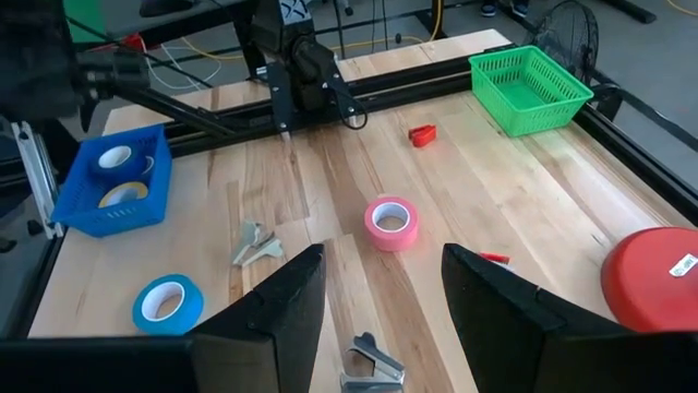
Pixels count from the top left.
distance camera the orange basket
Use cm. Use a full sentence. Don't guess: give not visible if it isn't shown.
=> not visible
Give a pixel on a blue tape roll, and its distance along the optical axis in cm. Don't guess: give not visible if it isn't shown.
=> <166, 302>, 38.4 centimeters
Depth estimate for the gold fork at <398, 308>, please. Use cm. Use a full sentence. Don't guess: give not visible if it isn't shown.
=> not visible
